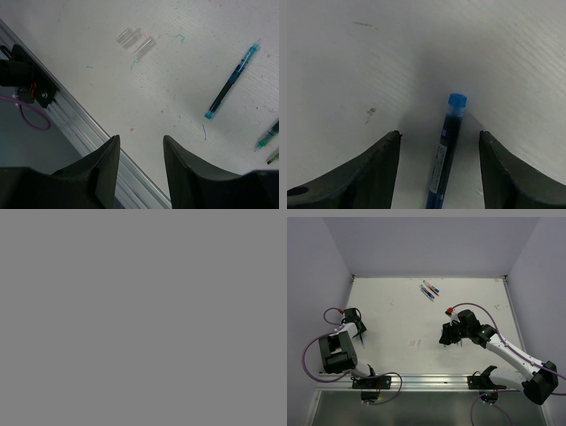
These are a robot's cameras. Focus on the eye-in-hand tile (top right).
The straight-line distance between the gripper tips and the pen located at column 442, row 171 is 21 mm.
